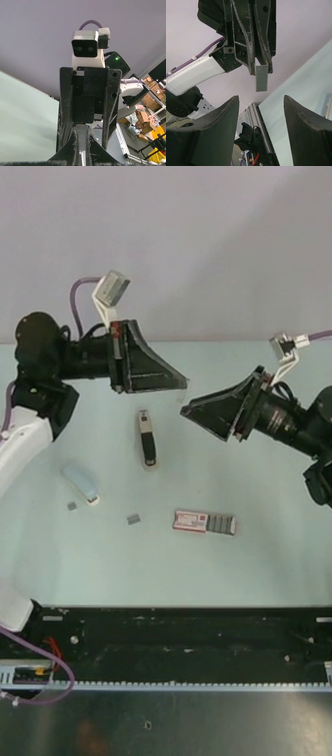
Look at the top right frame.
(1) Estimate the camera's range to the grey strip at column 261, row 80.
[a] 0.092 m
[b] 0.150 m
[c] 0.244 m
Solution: [b] 0.150 m
